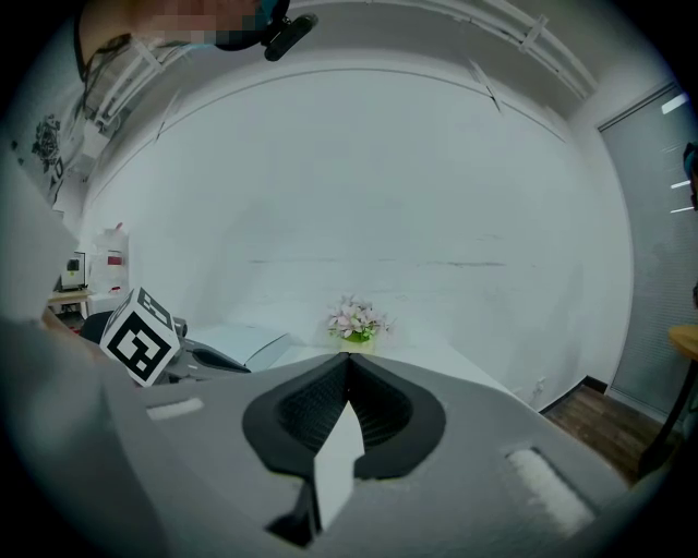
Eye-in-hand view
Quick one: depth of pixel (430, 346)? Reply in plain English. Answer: 539 mm, roughly.
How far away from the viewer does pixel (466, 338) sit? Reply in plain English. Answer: I'd estimate 533 mm.
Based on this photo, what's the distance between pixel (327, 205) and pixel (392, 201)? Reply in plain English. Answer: Estimated: 226 mm.
